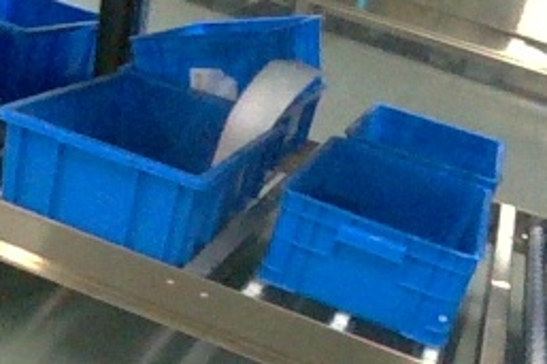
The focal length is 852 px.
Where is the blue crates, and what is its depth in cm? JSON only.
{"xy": [380, 239], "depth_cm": 126.2}
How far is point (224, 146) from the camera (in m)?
1.623
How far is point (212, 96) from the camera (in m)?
1.665
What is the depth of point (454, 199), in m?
1.631
